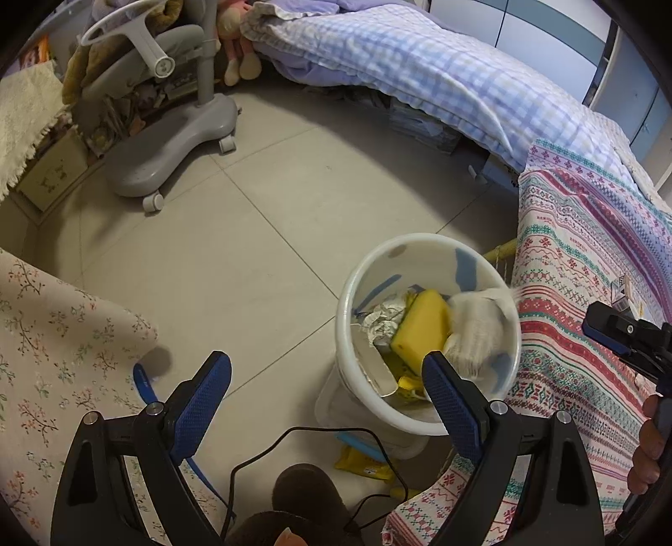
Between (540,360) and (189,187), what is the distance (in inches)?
33.21

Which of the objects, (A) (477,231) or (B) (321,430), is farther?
(A) (477,231)

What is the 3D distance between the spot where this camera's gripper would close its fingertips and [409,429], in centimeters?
9.3

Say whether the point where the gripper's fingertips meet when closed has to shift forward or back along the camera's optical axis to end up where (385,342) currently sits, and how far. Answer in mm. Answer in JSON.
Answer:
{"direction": "forward", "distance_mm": 138}

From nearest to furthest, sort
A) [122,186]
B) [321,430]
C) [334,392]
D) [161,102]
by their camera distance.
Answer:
[334,392] → [321,430] → [122,186] → [161,102]

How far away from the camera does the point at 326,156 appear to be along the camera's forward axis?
27.80 inches

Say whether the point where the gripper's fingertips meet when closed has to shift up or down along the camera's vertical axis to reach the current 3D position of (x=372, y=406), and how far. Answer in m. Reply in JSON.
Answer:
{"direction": "down", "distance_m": 0.050}

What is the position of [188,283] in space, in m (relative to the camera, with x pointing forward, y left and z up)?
(0.513, 0.311, 0.001)

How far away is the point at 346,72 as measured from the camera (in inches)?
23.06

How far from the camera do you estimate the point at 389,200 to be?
633 millimetres

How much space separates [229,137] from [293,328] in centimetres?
63.9

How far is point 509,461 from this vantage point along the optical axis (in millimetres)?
41

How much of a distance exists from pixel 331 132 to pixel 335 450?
89.3cm

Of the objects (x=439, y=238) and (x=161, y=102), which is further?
(x=161, y=102)

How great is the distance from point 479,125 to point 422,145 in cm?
38.1

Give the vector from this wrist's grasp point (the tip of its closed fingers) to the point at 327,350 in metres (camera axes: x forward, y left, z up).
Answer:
(0.336, 0.004, -0.088)

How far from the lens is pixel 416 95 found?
1.555 ft

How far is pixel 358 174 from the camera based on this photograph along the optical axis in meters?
0.673

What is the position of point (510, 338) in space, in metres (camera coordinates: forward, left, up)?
(0.196, -0.171, -0.051)

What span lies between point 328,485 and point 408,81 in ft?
2.803

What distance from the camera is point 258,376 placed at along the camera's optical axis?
43.9 cm

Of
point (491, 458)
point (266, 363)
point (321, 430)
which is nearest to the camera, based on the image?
point (491, 458)

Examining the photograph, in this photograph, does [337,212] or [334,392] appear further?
[337,212]

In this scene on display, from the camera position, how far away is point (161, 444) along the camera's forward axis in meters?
0.051

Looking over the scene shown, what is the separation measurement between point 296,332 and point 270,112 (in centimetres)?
85.8

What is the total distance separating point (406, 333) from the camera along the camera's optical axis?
24.2cm

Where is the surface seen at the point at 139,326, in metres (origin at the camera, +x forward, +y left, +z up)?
(0.311, 0.288, -0.064)
